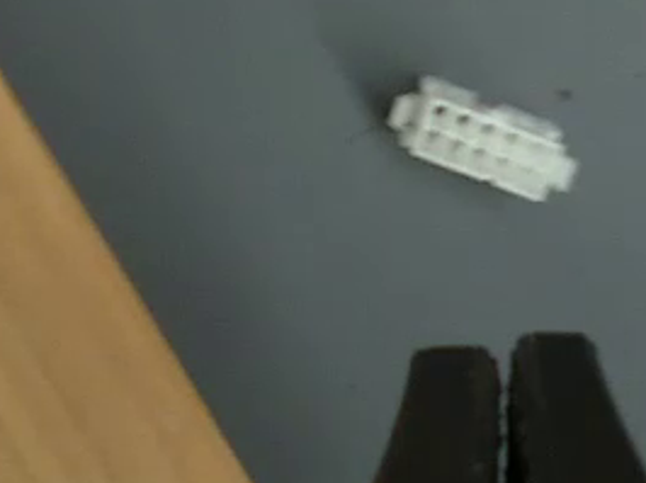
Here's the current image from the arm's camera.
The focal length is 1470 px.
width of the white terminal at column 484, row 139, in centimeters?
Roughly 1.3 cm.
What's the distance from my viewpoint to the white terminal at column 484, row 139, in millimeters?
Roughly 240 mm.
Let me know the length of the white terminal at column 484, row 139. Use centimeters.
Roughly 3.3 cm.
